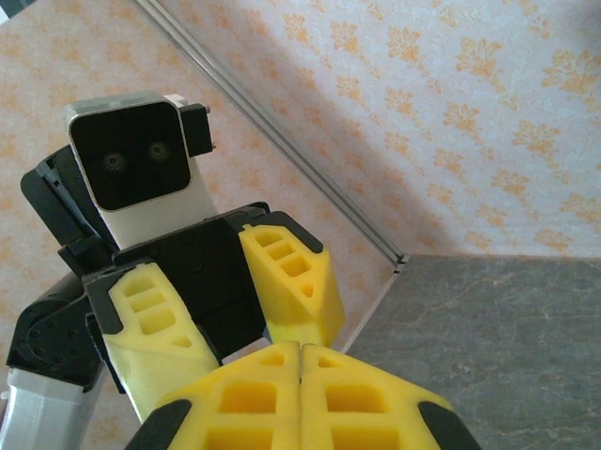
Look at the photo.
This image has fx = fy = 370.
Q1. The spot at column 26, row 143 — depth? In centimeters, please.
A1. 67.2

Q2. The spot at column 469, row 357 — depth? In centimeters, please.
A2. 56.1

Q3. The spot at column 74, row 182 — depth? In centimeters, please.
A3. 24.1

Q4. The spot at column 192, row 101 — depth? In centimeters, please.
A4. 78.9

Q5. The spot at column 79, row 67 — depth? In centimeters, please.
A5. 71.0

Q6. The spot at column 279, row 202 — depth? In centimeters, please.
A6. 85.5

